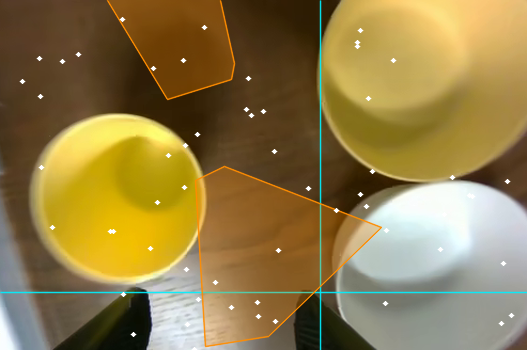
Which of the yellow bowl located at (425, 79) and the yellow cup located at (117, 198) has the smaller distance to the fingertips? the yellow cup
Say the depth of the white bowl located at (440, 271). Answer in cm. 24.5 centimetres
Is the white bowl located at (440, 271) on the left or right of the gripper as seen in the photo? right
